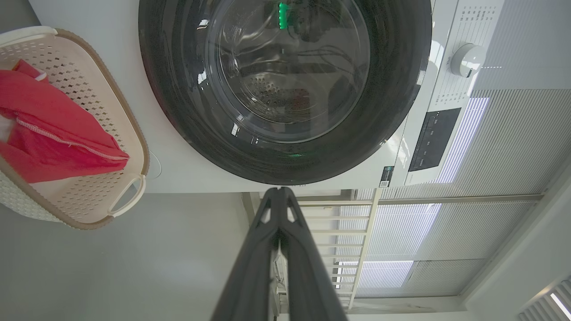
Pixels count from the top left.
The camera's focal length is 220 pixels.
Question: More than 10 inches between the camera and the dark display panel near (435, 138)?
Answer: yes

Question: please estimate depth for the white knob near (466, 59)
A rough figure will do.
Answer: 15 inches

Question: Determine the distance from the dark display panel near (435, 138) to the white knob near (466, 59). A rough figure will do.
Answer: 7 inches

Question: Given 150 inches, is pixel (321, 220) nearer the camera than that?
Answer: yes

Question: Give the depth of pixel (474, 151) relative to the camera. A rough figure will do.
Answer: 61 inches

